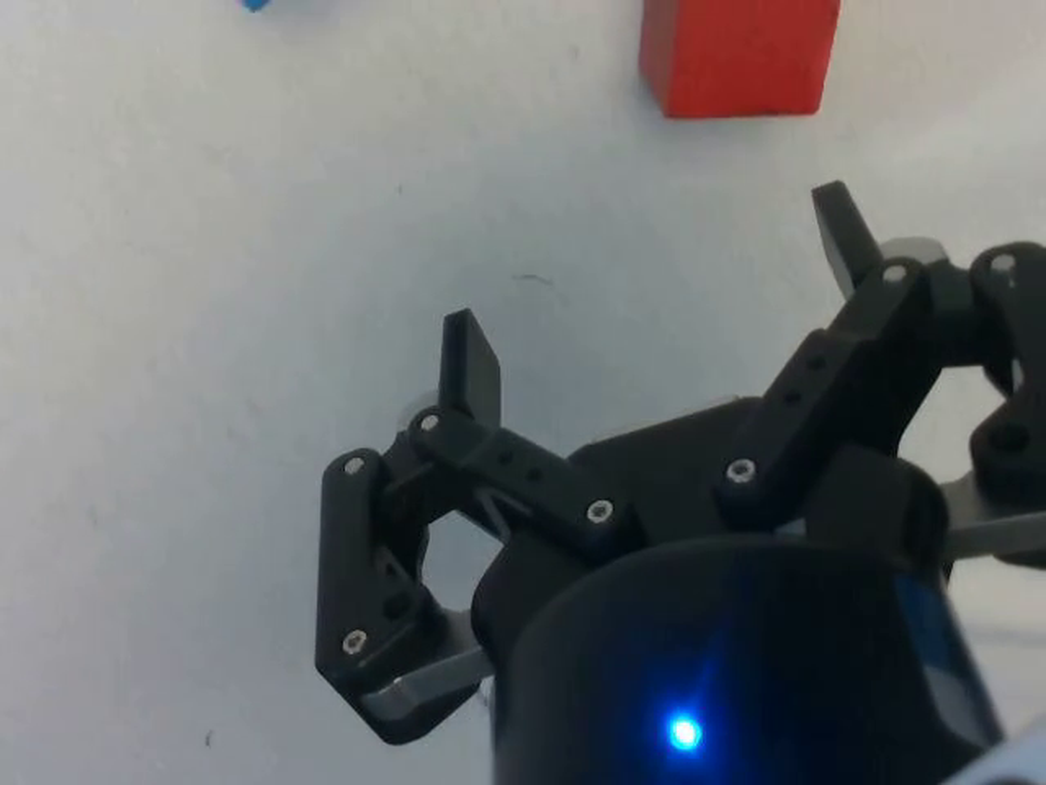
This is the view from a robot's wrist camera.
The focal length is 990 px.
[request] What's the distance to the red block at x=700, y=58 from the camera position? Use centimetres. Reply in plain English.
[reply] Relative to the camera, the red block at x=700, y=58 sits at a depth of 29.7 cm.
